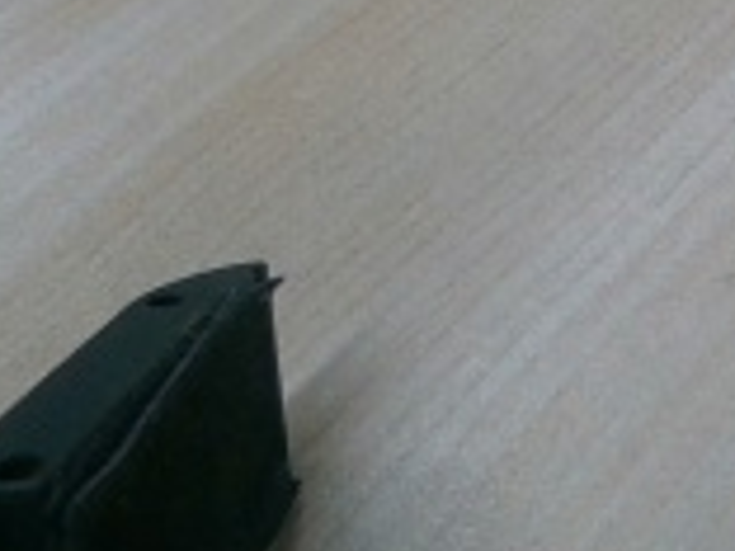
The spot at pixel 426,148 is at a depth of 4.8 in.
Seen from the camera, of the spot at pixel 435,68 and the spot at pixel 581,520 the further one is the spot at pixel 435,68.
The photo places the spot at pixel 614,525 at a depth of 3.8 in.
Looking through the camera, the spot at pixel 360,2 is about 5.3 in away.
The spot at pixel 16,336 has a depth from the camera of 4.7 in.
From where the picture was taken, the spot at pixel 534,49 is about 5.0 in away.
